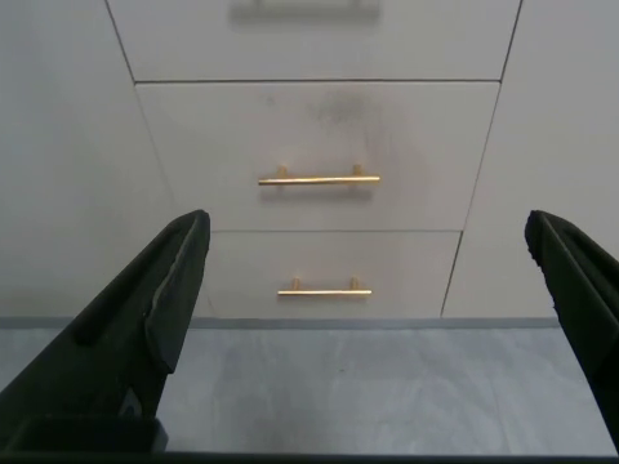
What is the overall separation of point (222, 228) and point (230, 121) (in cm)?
16.7

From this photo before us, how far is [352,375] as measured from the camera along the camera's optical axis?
2.537 feet

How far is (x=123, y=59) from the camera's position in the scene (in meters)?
0.45

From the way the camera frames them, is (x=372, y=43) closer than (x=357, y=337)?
Yes

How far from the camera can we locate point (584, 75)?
42.9cm

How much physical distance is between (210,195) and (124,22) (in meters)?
0.21

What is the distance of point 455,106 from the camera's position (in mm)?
459

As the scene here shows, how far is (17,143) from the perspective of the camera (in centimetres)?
53.3

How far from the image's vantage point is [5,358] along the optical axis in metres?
0.85

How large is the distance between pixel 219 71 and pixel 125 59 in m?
0.10

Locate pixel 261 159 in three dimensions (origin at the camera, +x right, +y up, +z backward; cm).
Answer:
(-5.7, 8.8, -51.8)

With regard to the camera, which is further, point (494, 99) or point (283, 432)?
point (283, 432)

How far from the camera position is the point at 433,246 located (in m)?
0.61

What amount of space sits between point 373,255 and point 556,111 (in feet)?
0.99

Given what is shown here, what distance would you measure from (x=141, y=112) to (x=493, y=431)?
28.46 inches

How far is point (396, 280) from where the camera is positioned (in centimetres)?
66.5

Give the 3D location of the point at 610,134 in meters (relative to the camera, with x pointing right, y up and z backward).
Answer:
(0.357, 0.116, -0.476)

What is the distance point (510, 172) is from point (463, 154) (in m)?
0.07

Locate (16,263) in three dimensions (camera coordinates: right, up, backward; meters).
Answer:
(-0.453, -0.049, -0.689)

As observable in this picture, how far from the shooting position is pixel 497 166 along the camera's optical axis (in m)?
0.51

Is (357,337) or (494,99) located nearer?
(494,99)
